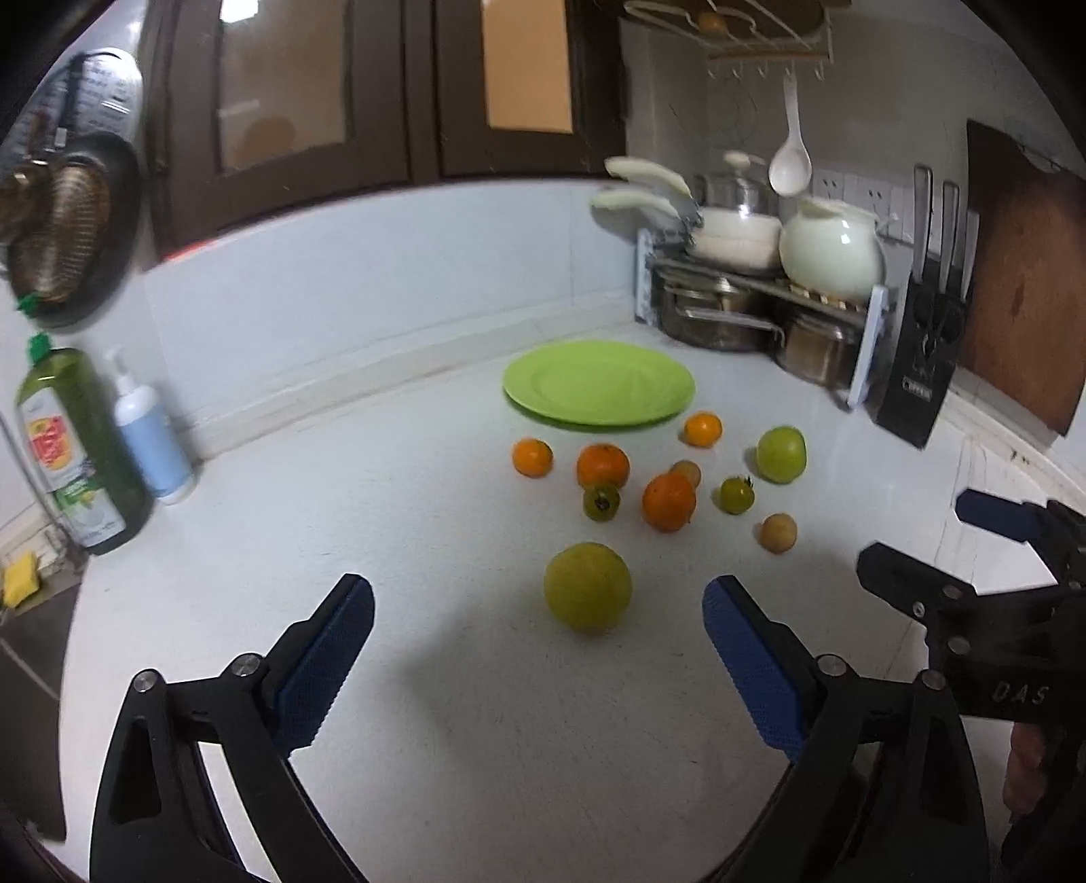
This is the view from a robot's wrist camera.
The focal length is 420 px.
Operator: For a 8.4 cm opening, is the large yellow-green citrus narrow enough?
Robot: yes
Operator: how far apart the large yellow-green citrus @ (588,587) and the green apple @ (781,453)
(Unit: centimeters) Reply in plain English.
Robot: Best guess: 21.7 cm.
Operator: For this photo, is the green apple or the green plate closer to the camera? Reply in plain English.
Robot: The green apple is closer to the camera.
